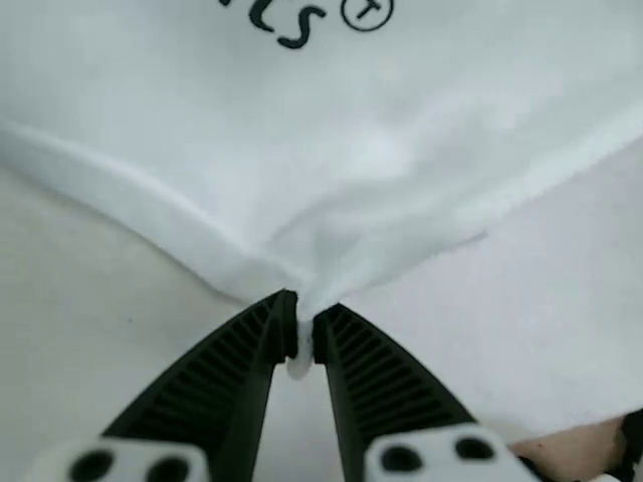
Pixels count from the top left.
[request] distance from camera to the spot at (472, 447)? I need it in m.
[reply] 0.084 m.
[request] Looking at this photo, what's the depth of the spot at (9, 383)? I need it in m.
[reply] 0.178 m.
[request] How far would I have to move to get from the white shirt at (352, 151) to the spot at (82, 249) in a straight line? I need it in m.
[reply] 0.097 m.
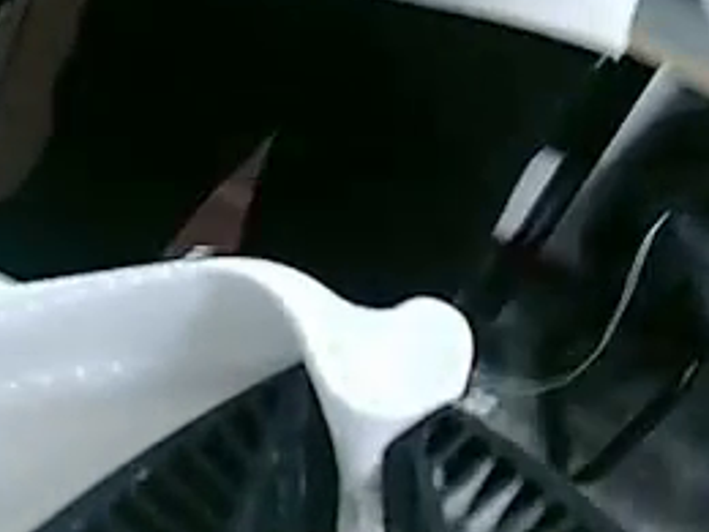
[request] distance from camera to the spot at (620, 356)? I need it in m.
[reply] 2.186 m.
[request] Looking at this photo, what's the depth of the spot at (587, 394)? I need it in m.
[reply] 2.066 m.
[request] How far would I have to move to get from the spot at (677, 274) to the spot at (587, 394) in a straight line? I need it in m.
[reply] 0.260 m.
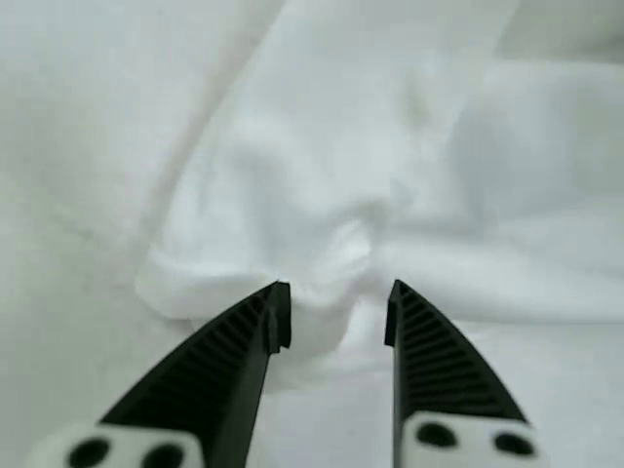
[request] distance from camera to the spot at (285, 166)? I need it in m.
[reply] 0.142 m.
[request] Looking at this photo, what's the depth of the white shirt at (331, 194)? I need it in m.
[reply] 0.144 m.
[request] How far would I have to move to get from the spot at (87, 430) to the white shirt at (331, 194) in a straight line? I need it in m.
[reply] 0.094 m.
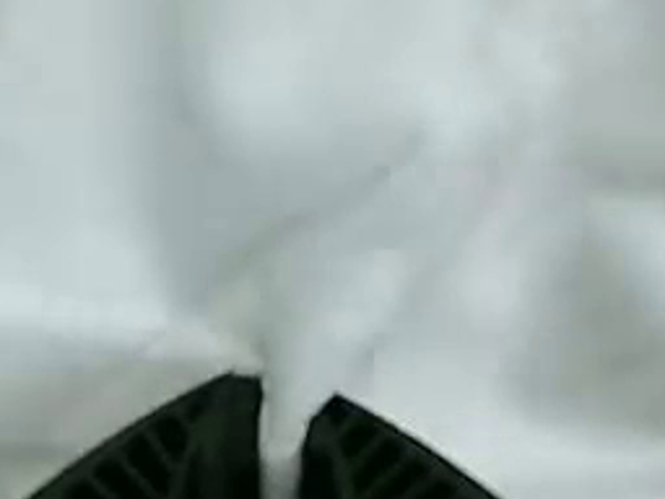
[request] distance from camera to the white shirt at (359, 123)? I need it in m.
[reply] 0.142 m.
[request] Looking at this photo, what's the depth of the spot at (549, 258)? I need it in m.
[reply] 0.152 m.
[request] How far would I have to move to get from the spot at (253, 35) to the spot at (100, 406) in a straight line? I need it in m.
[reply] 0.053 m.
